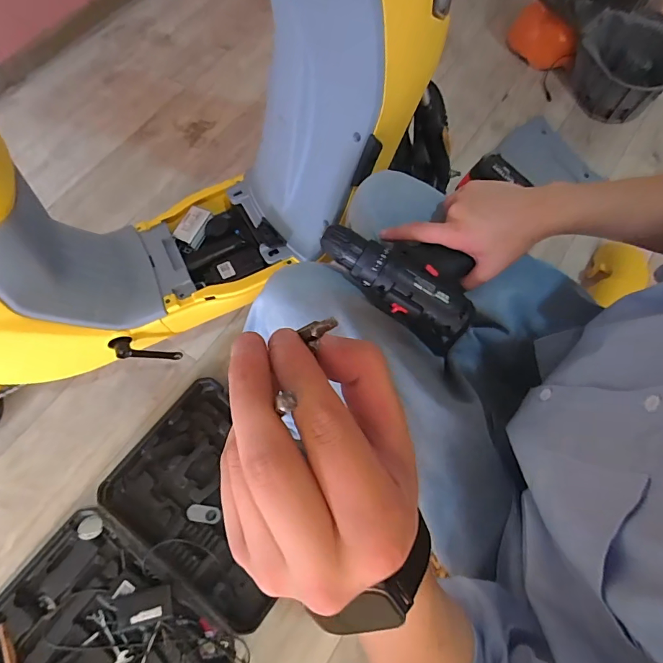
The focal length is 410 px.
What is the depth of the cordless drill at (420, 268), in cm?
45.3
